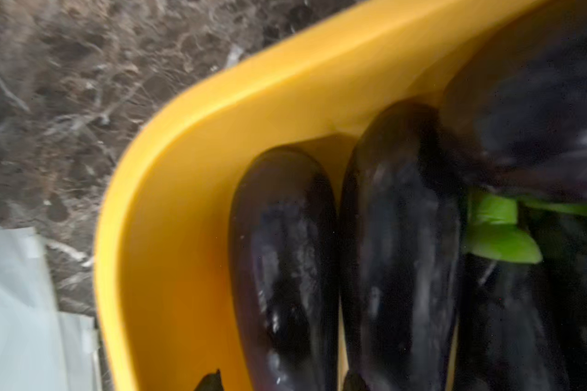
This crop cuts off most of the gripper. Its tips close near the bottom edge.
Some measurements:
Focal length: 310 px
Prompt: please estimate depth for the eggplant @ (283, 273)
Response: 9.9 cm

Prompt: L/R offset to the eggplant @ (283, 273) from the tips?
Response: right 0.2 cm

